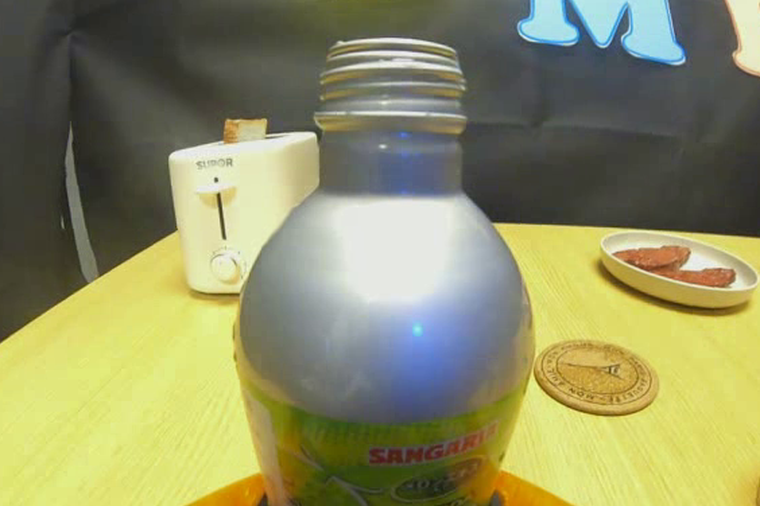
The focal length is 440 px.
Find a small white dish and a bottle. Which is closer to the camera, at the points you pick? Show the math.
Small white dish: at (689, 294), depth ≈ 35.0 cm
Bottle: at (384, 304), depth ≈ 7.2 cm
Depths: 7.2 < 35.0
Closer to the camera: bottle
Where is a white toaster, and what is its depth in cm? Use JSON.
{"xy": [245, 179], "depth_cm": 34.9}
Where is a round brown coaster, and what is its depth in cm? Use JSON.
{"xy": [593, 374], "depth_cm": 27.5}
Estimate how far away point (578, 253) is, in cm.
50.9
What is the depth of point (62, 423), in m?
0.230
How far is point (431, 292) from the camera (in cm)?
7.4
